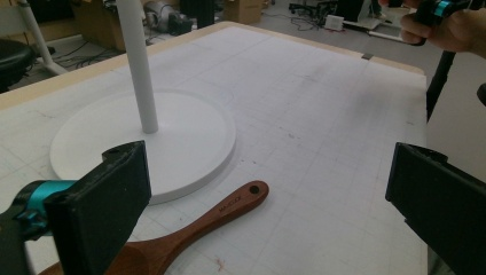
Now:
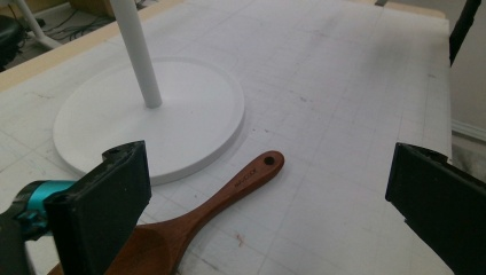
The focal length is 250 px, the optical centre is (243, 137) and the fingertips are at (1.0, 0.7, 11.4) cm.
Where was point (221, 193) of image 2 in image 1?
[206, 216]
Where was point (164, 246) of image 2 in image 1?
[145, 265]
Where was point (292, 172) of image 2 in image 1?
[276, 202]
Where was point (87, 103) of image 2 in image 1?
[87, 125]
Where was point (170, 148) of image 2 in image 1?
[161, 171]
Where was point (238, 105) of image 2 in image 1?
[230, 137]
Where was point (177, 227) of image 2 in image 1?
[159, 247]
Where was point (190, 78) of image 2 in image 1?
[187, 109]
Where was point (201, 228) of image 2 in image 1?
[183, 250]
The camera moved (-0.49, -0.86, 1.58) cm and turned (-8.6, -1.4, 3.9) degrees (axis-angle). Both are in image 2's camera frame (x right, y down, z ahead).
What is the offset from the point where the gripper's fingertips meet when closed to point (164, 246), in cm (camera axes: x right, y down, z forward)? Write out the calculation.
Match in image 1: (145, 265)
Lens distortion: small
With the camera's turn undone = (145, 265) rotated by (8.6, 1.4, -3.9) degrees = (165, 225)
Parallax in y = 225 - 246 = -21 px
Pixels from centre = 225 - 137 = 88 px
Depth = (focal length * move down - pixels from centre * move ahead) / parallax = (250 * (-0.86) - 88 * 1.58) / (-21) = (-215 - 139.04) / (-21) = -354.04 / (-21) = 16.9 cm
Right of the camera = (x - centre x) * depth / focal length = (164 - 243) * 16.9 / 250 = -5.3 cm
Down from the camera = (y - centre y) * depth / focal length = (246 - 137) * 16.9 / 250 = 7.4 cm
From the fingertips = (right, down, depth) - fingertips = (-5.3, 7.4, 16.9) - (1.0, 0.7, 11.4) = (-6.3, 6.7, 5.5) cm
Is that point where the fingertips would close? no
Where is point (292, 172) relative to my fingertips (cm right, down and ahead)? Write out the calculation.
Match in image 1: (276, 202)
Lens distortion: small
With the camera's turn undone = (276, 202) rotated by (8.6, 1.4, -3.9) degrees = (284, 161)
Parallax in y = 161 - 172 = -11 px
Pixels from centre = 161 - 137 = 24 px
Depth = (focal length * move down - pixels from centre * move ahead) / parallax = (250 * (-0.86) - 24 * 1.58) / (-11) = (-215 - 37.92) / (-11) = -252.92 / (-11) = 23.0 cm
Right of the camera = (x - centre x) * depth / focal length = (292 - 243) * 23.0 / 250 = 4.5 cm
Down from the camera = (y - centre y) * depth / focal length = (172 - 137) * 23.0 / 250 = 3.2 cm
From the fingertips = (right, down, depth) - fingertips = (4.5, 3.2, 23.0) - (1.0, 0.7, 11.4) = (3.5, 2.5, 11.6) cm
Is that point where the fingertips would close? no
